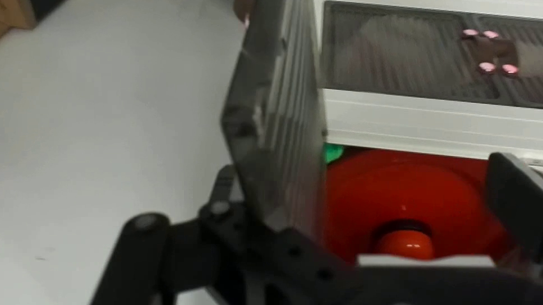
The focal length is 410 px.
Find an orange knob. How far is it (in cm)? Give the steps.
Location: (406, 244)
Edges: (380, 239), (433, 248)
Size in the image = sqrt((433 - 380)^2 + (248 - 239)^2) = 54 px
Actual size: about 5.8 cm
Depth = focal length * actual size / size in the image = 410 * 5.8 / 54 = 44.0 cm
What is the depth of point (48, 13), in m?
1.039
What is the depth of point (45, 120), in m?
0.782
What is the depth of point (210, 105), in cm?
84.7
